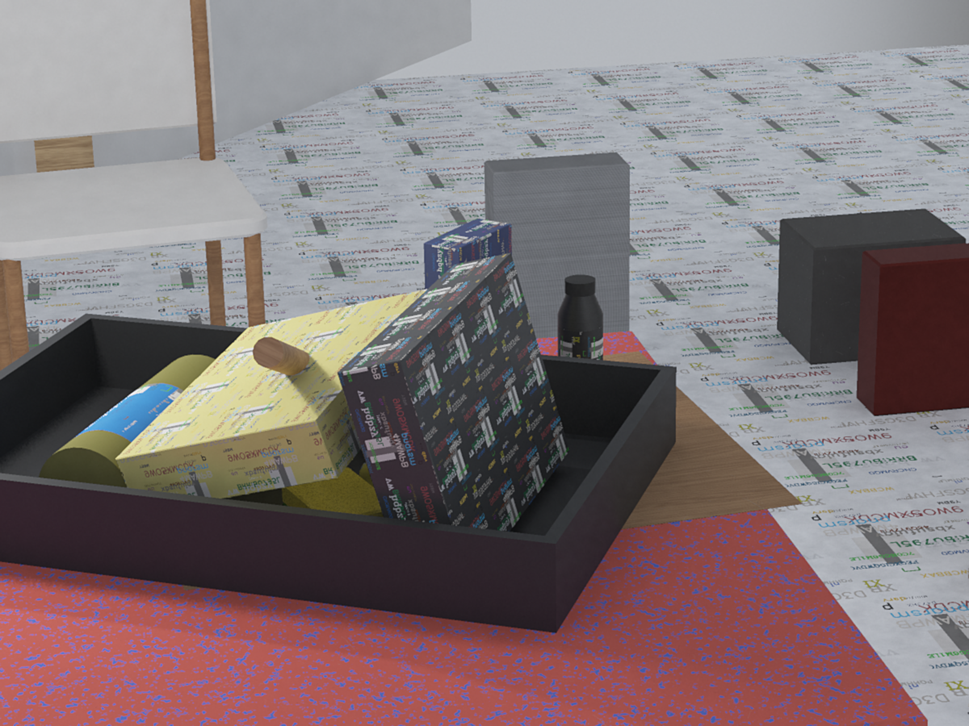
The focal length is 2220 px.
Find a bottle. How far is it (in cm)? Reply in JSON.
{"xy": [580, 319], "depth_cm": 214.3}
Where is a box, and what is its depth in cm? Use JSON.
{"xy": [262, 412], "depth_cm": 180.3}
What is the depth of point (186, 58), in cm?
381.6
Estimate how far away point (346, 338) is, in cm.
192.1
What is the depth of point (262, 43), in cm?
596.4
